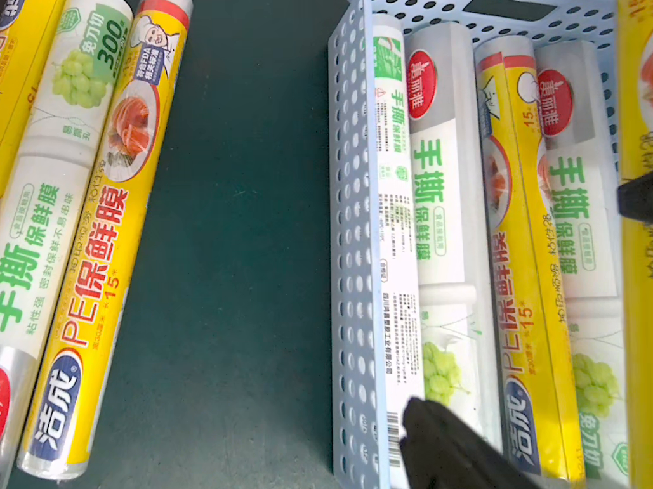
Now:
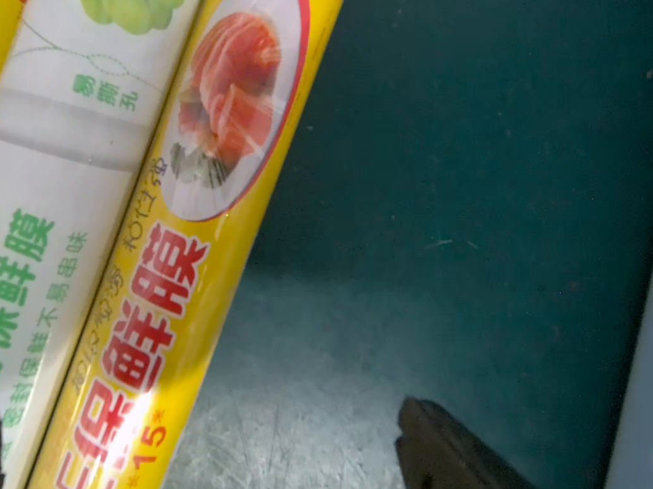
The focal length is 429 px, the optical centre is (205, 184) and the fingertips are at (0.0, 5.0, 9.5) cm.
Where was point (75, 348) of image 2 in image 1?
[71, 247]
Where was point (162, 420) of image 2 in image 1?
[116, 274]
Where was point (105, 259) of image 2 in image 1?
[81, 207]
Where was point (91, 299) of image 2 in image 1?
[76, 225]
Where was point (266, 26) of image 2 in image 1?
[141, 101]
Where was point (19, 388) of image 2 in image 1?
[47, 268]
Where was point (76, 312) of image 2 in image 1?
[70, 231]
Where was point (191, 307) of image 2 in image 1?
[124, 218]
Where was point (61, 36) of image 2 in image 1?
[56, 111]
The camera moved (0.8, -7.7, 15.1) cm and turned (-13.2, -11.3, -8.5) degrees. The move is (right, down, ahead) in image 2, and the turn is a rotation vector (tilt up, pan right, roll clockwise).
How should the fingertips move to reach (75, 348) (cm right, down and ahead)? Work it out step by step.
Match in image 1: (71, 247)
Lens distortion: small
Corrected for the turn = (71, 247) rotated by (13.2, 11.3, 8.5) degrees = (160, 134)
Shift in y = 134 − 348 = -214 px
Pixels from centre = 134 − 184 = -50 px
Depth = (focal length × move down − pixels from centre × move ahead) / shift = (429 × (-7.7) − (-50) × 15.1) / (-214) = (-3303.3 − (-755)) / (-214) = -2548.3 / (-214) = 11.9 cm
Right of the camera ≈ -3.6 cm
Down from the camera ≈ 4.3 cm
Offset = (right, down, depth) − fingertips = (-3.6, 4.3, 11.9) − (0.0, 5.0, 9.5) = (-3.6, -0.7, 2.4) cm
Between the fingers? no
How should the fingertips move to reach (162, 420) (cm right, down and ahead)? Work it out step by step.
Match in image 1: (116, 274)
Lens distortion: small
Corrected for the turn = (116, 274) rotated by (13.2, 11.3, 8.5) degrees = (198, 166)
Shift in y = 166 − 420 = -254 px
Pixels from centre = 166 − 184 = -18 px
Depth = (focal length × move down − pixels from centre × move ahead) / shift = (429 × (-7.7) − (-18) × 15.1) / (-254) = (-3303.3 − (-271.8)) / (-254) = -3031.5 / (-254) = 11.9 cm
Right of the camera ≈ -1.2 cm
Down from the camera ≈ 6.1 cm
Offset = (right, down, depth) − fingertips = (-1.2, 6.1, 11.9) − (0.0, 5.0, 9.5) = (-1.2, 1.1, 2.4) cm
Between the fingers? no
